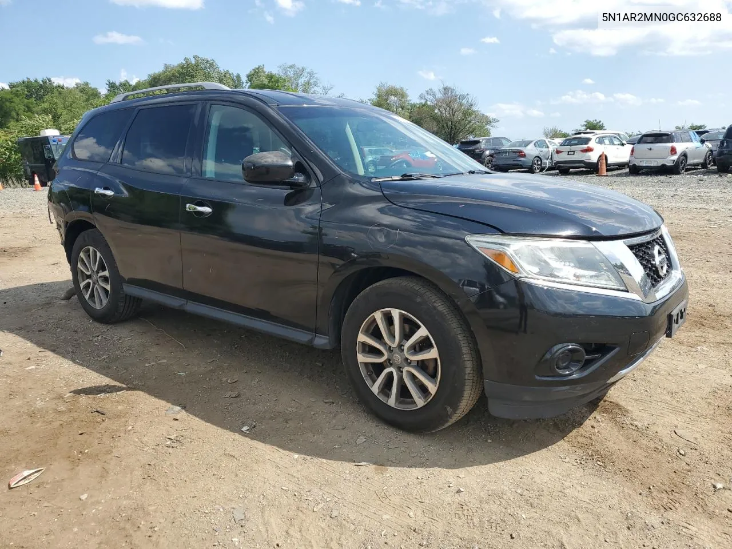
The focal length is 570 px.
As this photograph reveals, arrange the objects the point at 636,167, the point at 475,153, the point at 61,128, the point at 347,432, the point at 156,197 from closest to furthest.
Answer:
the point at 347,432 → the point at 156,197 → the point at 636,167 → the point at 475,153 → the point at 61,128

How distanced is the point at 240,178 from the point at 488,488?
2.37m

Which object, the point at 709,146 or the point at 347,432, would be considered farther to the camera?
the point at 709,146

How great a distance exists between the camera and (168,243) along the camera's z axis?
4.11 m

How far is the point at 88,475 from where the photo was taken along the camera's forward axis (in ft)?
9.37

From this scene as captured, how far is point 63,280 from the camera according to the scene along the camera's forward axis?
693 cm

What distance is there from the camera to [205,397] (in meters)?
3.69

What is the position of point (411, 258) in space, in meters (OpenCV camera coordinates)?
(0.23, -0.08, 2.87)

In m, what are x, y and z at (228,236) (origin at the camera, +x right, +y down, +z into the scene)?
(-0.88, -0.24, 3.68)

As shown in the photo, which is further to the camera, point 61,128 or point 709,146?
point 61,128

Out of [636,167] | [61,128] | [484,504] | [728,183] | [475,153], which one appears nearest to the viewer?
[484,504]

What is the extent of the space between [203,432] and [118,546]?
3.02 feet

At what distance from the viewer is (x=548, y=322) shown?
258 cm

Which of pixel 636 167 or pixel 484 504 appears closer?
pixel 484 504

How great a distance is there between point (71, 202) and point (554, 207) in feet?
13.6

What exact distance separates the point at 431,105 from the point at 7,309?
5612 centimetres

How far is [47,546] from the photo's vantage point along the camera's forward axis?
2373mm

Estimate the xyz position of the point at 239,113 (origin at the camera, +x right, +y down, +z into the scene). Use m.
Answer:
(-0.85, -1.08, 3.84)

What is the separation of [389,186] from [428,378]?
1060 mm

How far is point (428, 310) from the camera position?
284cm

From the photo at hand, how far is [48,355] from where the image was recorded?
4.46 m

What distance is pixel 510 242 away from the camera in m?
2.66

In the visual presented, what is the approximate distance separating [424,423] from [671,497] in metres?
1.18
